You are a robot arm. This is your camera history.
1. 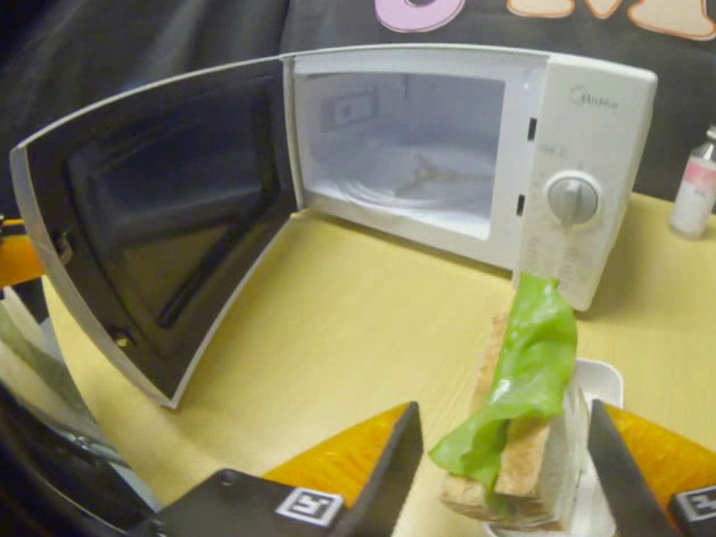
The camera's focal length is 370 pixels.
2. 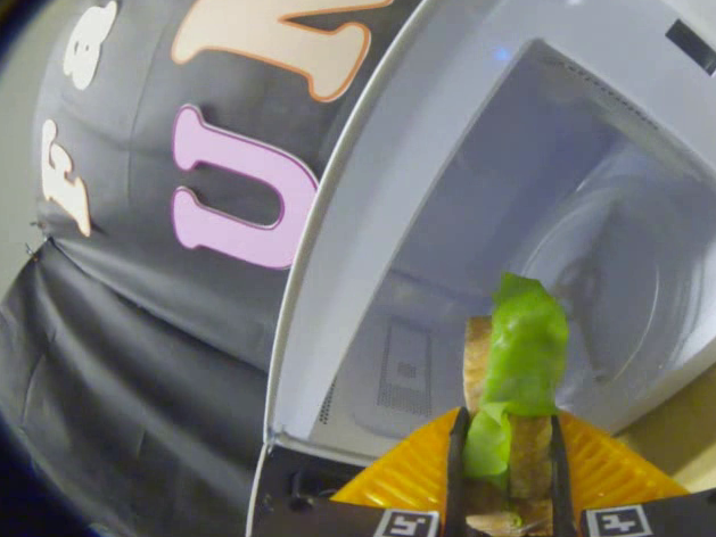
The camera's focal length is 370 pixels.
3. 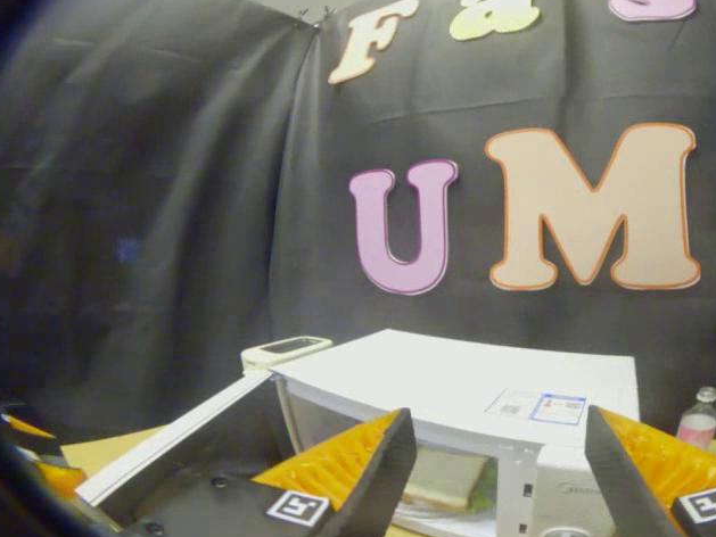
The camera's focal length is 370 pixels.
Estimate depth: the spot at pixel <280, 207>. 107.9 cm
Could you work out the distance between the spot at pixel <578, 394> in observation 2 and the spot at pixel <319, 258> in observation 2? 20.7 cm
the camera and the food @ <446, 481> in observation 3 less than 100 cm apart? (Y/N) Y
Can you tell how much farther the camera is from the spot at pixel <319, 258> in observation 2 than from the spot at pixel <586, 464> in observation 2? 5.7 cm
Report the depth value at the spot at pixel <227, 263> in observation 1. 39.9 cm
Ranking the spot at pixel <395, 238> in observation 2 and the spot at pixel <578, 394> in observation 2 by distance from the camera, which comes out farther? The spot at pixel <578, 394> in observation 2
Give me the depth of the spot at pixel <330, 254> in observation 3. 92.4 cm
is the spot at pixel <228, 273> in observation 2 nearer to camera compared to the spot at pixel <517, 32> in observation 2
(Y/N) N
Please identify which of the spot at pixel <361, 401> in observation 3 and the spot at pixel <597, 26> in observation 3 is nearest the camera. The spot at pixel <361, 401> in observation 3
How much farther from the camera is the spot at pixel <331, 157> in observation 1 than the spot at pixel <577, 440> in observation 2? 39.9 cm
